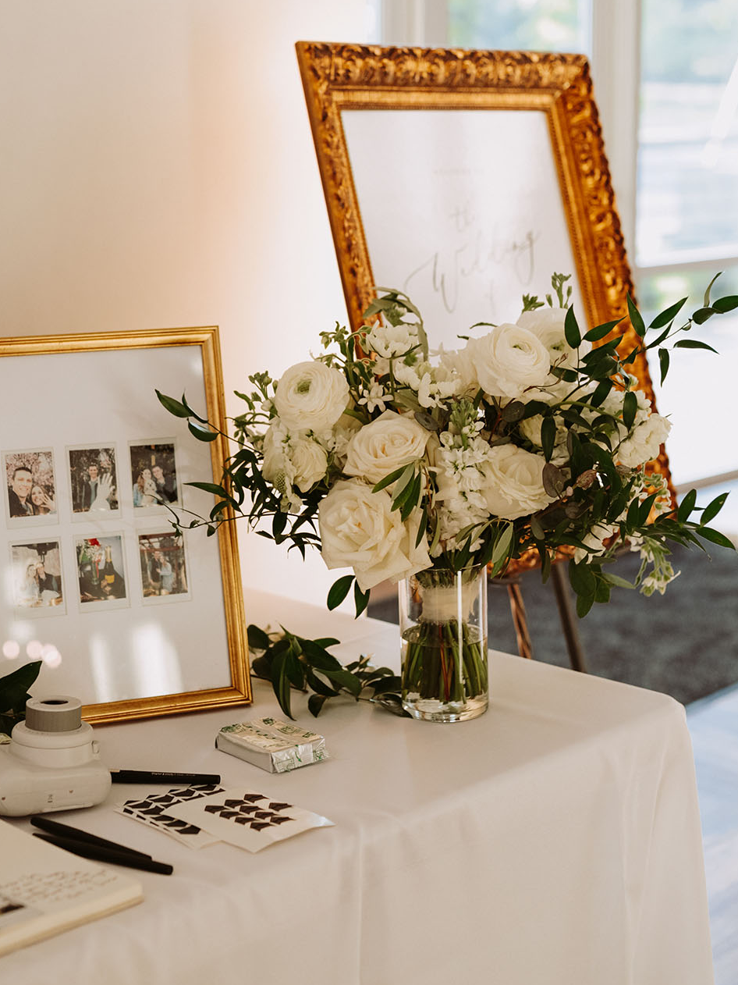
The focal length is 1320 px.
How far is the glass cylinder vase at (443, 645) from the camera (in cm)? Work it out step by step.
Edge pixels: (442, 570), (445, 722)
True size ≈ 13.9 cm
Size in the image = √((445 − 442)² + (722 − 570)²) = 152 px
Depth = focal length × true size ÷ size in the image = 1320 × 13.9 ÷ 152 = 120.7 cm
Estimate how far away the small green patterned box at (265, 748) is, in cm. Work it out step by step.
Edge pixels: (215, 739), (327, 757)
True size ≈ 9.6 cm
Size in the image = √((327 − 215)² + (757 − 739)²) = 113 px
Depth = focal length × true size ÷ size in the image = 1320 × 9.6 ÷ 113 = 112.1 cm
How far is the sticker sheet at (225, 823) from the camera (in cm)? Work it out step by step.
Edge pixels: (118, 806), (328, 826)
True size ≈ 16.0 cm
Size in the image = √((328 − 118)² + (826 − 806)²) = 211 px
Depth = focal length × true size ÷ size in the image = 1320 × 16.0 ÷ 211 = 100.1 cm
